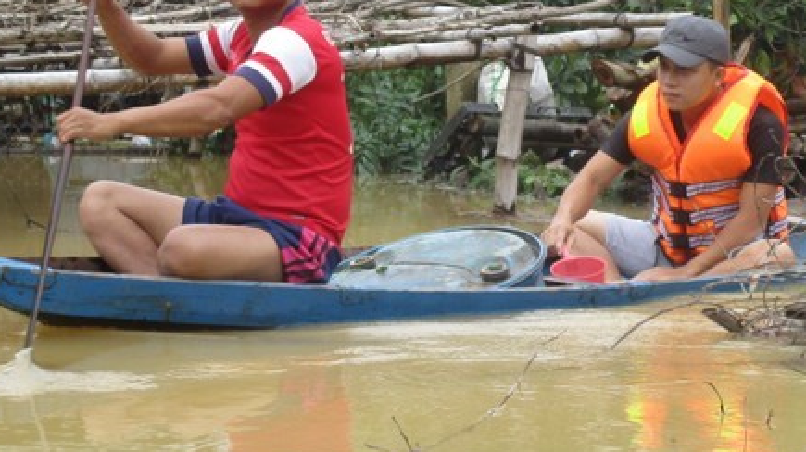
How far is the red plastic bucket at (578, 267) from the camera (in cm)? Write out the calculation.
Edge pixels: (549, 269), (606, 270)
Real size ≈ 22.8 cm
Size in pixels = sqrt((606 - 549)^2 + (270 - 269)^2) = 57 px
Focal length ≈ 1950 px
Distance = focal length * real size / size in pixels = 1950 * 22.8 / 57 = 780.0 cm
